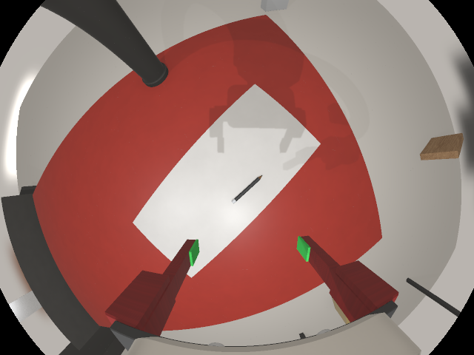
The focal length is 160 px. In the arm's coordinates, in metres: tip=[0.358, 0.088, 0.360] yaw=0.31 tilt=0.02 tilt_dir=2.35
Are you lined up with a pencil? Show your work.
Pencil: at (246, 189)
Where the gripper would land: (242, 199)
Error right in the image ≈ 0.011 m
Error up in the image ≈ 0.026 m
Image right, in the arm's axes = (cos(yaw), sin(yaw)) = (cos(0.31), sin(0.31)) = (0.952, 0.305)
Image up, in the arm's axes = (-sin(yaw), cos(yaw)) = (-0.305, 0.952)
Move = error right × image right + error up × image up = 0.011 × (0.952, 0.305) + 0.026 × (-0.305, 0.952) = (0.003, 0.028) m
New position = tip + move = (0.358, 0.088) + (0.003, 0.028) = (0.361, 0.116) m
Distance to move = √(0.003² + 0.028²) = 0.028 m
Lined up (within 0.02 m)? 0.028 ≥ 0.02, so no
